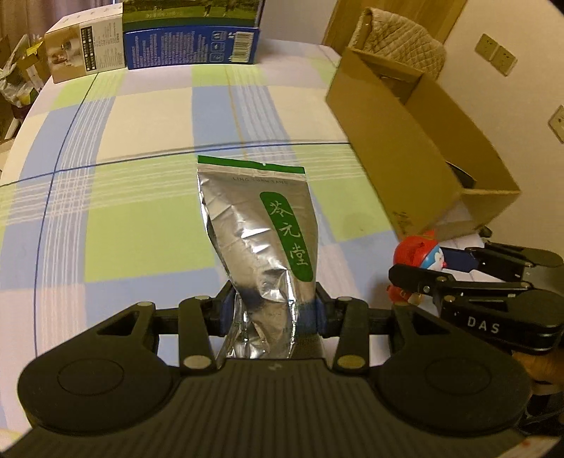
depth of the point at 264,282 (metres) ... 0.114
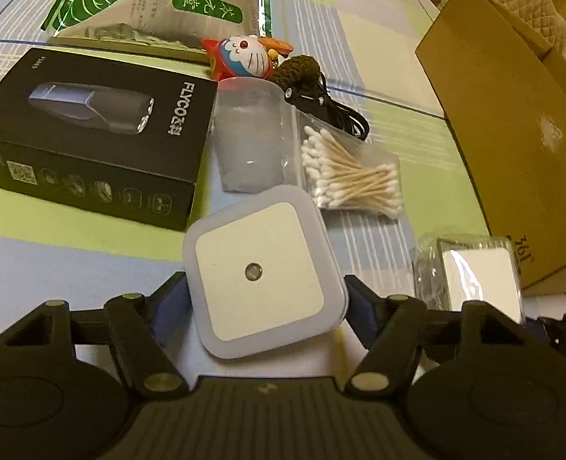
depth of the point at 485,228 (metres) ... 0.283
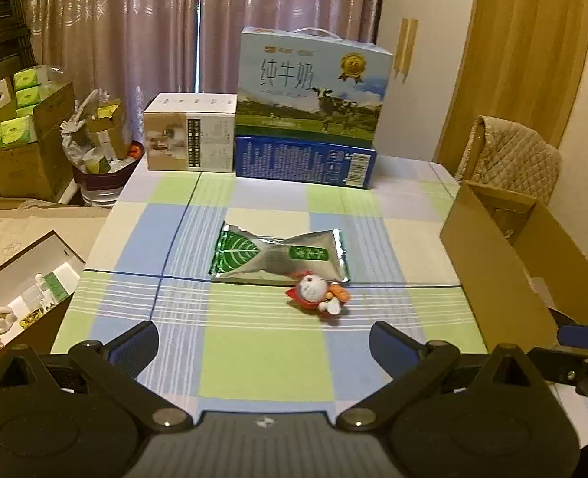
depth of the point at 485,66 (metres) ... 0.660
